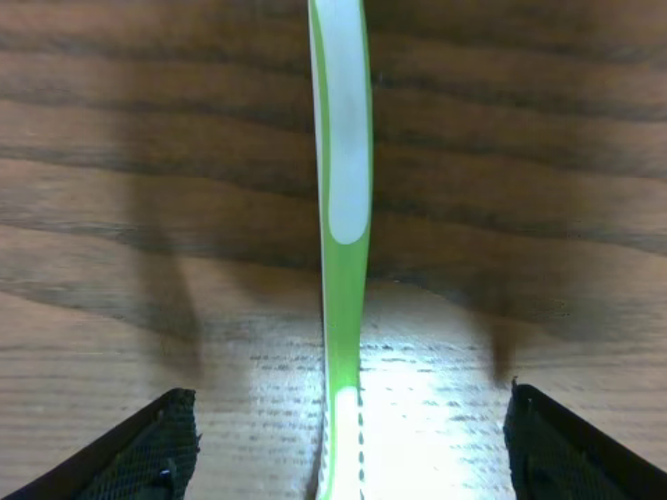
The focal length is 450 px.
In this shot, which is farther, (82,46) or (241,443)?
(241,443)

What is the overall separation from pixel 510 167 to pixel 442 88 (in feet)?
0.07

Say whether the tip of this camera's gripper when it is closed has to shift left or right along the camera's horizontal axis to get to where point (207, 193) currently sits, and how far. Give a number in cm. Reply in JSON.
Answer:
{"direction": "left", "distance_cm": 2.6}

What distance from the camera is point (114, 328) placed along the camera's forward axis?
0.334 ft

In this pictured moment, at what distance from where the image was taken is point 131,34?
3.32 inches

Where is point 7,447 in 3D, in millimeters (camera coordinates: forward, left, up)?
(112, 81, -49)

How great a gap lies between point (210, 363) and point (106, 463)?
3.9cm

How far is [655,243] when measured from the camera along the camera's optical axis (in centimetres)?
9.2

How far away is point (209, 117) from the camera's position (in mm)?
88

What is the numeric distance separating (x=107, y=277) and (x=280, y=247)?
38mm

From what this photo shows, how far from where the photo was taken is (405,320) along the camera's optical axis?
9.9 cm

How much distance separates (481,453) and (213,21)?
111 millimetres

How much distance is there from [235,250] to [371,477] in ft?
0.21

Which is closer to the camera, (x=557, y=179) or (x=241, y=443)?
(x=557, y=179)

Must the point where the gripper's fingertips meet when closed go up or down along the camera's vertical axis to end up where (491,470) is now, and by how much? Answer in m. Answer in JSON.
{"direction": "down", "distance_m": 0.020}

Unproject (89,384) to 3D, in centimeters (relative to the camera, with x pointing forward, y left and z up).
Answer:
(10.6, 5.7, -3.2)

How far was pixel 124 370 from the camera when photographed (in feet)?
0.34

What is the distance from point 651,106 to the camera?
0.08 m

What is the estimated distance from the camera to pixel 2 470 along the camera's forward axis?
114 mm

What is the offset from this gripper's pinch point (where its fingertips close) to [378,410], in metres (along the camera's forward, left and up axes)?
(0.010, -0.010, -0.004)

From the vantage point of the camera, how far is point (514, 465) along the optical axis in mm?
76

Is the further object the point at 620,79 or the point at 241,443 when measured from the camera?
the point at 241,443

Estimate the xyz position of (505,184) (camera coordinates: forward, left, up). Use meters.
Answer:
(0.090, -0.034, 0.013)

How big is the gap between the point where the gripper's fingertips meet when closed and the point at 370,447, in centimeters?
2.0

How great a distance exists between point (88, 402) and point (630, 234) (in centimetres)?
12.7
